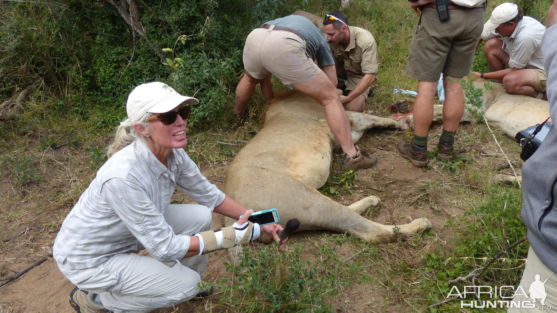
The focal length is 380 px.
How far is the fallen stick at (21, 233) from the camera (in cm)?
341.8
